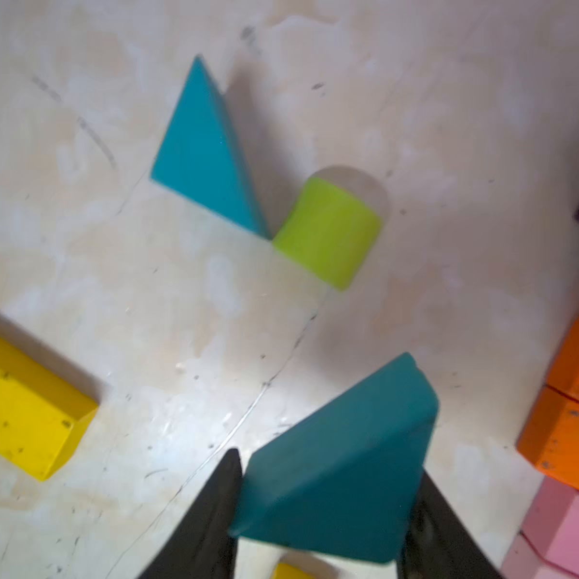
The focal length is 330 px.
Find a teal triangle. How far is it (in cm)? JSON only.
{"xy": [330, 483], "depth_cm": 7.3}
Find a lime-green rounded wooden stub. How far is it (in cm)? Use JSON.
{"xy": [326, 236], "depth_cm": 11.8}
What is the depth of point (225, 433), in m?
0.14
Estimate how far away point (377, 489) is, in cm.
7.3
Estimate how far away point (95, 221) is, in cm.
13.6
